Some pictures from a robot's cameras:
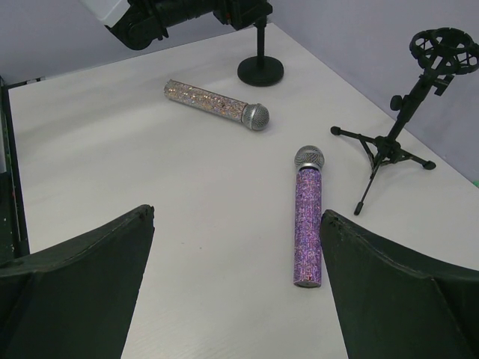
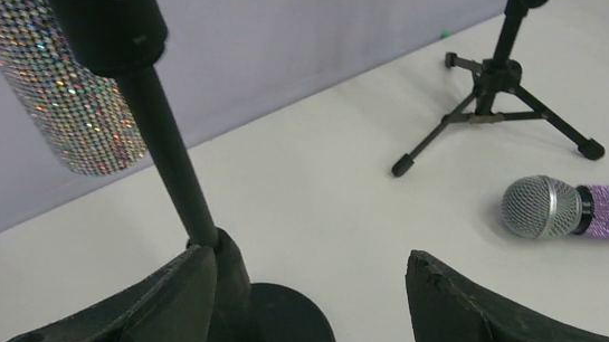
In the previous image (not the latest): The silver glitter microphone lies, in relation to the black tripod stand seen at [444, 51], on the left side of it in the image.
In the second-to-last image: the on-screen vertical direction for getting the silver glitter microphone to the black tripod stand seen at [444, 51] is up
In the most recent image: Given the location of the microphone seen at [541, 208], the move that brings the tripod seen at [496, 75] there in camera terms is 1.0 centimeters to the right, 11.5 centimeters down and 5.8 centimeters back.
